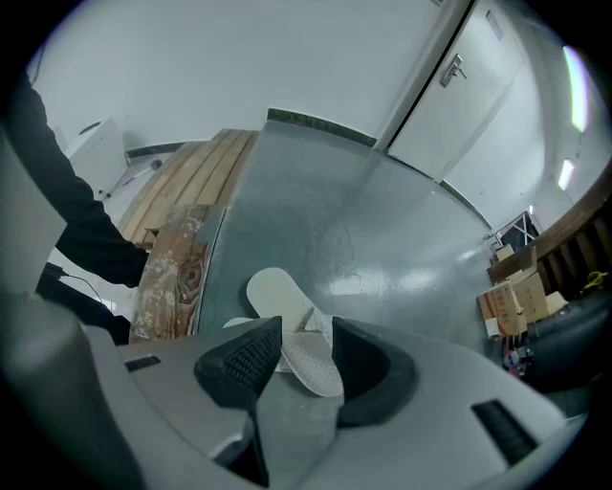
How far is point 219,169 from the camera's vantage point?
21.96 inches

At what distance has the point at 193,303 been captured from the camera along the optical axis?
22.5cm

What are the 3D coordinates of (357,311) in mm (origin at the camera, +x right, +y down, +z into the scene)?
(120, 150, 311)

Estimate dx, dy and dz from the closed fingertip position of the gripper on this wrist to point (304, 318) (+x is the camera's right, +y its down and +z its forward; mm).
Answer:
(4, 80, 148)

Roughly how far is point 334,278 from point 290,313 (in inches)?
5.46

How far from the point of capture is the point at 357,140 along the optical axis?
3.353ft

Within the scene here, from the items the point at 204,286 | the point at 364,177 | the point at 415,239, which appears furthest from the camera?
the point at 364,177

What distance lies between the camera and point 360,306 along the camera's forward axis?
1.049ft

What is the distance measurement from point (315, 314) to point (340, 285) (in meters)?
0.107

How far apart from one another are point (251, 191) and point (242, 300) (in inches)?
12.42

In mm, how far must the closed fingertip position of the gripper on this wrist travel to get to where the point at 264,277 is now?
190

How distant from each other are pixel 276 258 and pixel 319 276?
107mm

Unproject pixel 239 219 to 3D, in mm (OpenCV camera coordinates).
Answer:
(-171, -72, 348)

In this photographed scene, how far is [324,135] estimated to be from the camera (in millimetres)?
903

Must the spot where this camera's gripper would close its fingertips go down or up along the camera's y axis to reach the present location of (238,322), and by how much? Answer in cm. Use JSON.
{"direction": "down", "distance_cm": 8.3}

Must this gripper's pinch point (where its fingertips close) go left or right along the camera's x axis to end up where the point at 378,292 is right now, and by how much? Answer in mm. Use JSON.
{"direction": "right", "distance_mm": 201}

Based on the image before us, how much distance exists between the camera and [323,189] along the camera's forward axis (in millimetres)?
513

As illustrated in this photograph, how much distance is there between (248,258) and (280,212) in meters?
0.163

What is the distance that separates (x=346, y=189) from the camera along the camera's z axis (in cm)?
56.3

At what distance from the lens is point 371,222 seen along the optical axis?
0.498 meters

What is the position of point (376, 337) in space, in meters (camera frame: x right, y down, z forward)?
(0.035, 0.045, 0.061)

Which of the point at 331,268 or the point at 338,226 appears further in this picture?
the point at 338,226

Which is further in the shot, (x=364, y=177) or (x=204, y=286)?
(x=364, y=177)

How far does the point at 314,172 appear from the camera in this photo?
562mm

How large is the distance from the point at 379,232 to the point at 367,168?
0.517 metres

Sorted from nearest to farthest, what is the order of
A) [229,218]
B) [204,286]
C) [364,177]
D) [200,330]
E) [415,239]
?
1. [200,330]
2. [204,286]
3. [229,218]
4. [415,239]
5. [364,177]

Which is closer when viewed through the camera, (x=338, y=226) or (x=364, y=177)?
(x=338, y=226)
